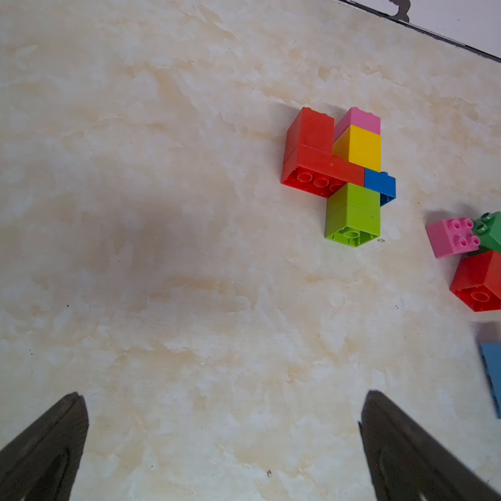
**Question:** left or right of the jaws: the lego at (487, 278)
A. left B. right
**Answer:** B.

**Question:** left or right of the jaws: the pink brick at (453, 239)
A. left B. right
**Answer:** B.

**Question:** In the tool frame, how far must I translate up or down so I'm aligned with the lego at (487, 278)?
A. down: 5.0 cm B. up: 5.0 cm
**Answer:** A.

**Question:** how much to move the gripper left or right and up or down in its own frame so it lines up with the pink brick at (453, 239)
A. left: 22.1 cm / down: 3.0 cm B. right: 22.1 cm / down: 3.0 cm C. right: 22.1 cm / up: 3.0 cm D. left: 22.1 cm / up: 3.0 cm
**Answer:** B.

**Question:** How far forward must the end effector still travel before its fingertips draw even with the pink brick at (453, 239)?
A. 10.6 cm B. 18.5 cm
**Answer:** B.

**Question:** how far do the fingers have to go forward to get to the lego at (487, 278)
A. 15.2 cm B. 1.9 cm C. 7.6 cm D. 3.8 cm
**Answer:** A.

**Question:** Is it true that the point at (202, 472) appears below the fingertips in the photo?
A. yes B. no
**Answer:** A.

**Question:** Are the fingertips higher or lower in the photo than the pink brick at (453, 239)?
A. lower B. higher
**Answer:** A.

